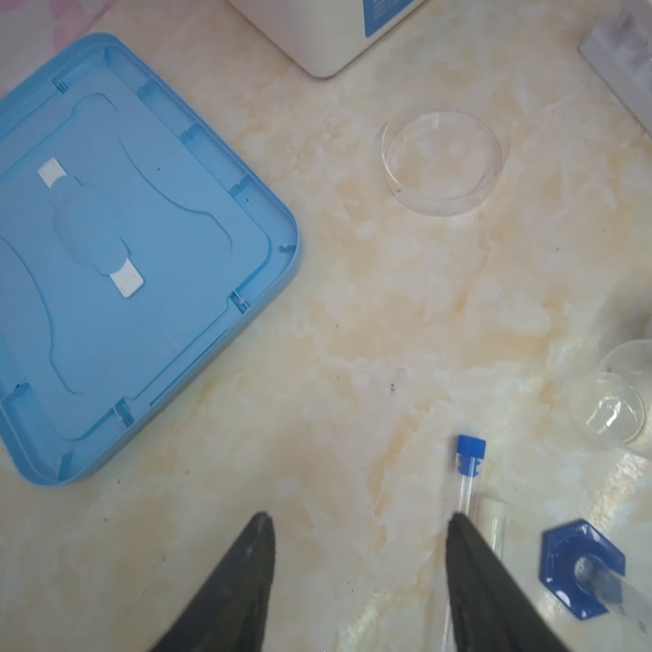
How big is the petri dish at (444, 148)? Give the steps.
Physical size ≈ 9.1 cm
Opposite edges: (382, 162), (504, 162)
Apparent size = 504 - 382 = 122 px
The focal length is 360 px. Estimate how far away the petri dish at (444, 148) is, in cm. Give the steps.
Depth = focal length · physical size / apparent size = 360 · 9.1 / 122 = 26.9 cm
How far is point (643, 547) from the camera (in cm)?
19.3
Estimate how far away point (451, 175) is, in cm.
27.1
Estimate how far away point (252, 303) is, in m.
0.263
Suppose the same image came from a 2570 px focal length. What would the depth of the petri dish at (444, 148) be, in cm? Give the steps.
Depth = focal length · physical size / apparent size = 2570 · 9.1 / 122 = 191.7 cm
